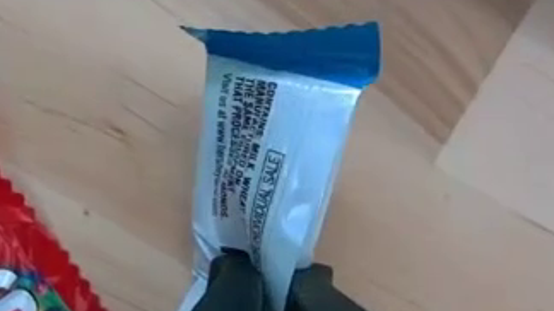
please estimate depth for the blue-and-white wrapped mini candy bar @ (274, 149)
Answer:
10.2 centimetres.
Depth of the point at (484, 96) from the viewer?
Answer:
11.2 centimetres.
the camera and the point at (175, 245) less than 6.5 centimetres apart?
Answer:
Nope.
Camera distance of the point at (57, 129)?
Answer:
11.8 centimetres.
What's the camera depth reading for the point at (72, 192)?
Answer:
11.8 centimetres.
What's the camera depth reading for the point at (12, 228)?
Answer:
11.4 centimetres.
